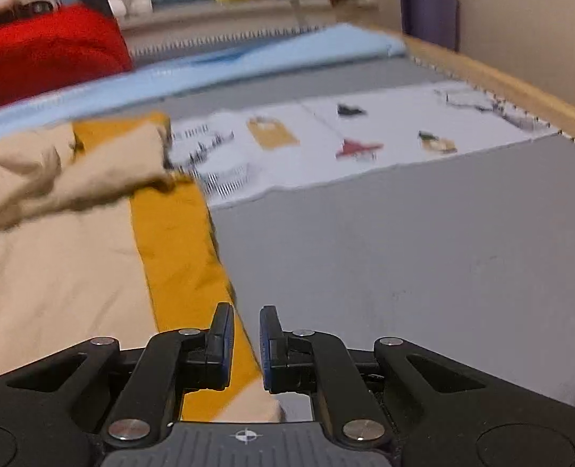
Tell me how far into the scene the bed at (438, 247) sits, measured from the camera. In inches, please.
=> 15.1 in
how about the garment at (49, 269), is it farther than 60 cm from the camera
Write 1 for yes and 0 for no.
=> 0
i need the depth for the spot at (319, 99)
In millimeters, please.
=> 756 mm
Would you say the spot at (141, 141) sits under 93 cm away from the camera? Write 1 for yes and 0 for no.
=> 1
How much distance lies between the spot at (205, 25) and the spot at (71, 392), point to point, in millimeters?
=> 1485 mm
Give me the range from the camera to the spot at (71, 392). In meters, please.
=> 0.062 m
